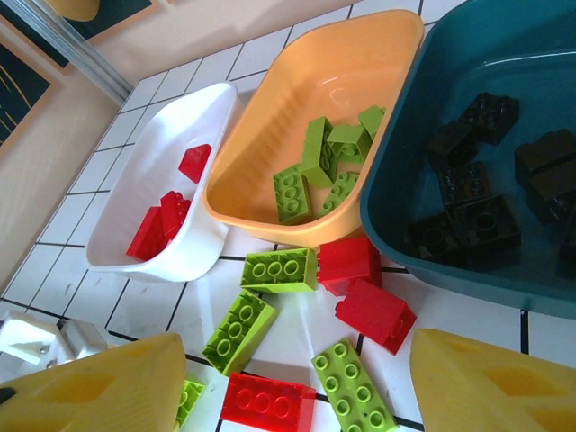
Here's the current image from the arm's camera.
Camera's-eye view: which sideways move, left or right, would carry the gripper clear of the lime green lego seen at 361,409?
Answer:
left
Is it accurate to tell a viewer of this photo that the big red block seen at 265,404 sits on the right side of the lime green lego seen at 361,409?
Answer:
no
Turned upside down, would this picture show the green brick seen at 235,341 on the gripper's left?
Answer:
no
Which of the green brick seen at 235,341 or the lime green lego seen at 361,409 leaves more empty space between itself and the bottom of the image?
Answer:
the green brick
